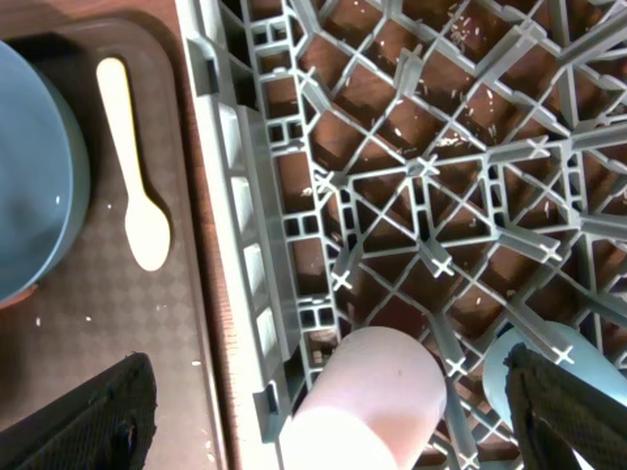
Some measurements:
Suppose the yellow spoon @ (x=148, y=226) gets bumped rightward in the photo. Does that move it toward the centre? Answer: yes
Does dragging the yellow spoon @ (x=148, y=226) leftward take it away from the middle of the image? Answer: yes
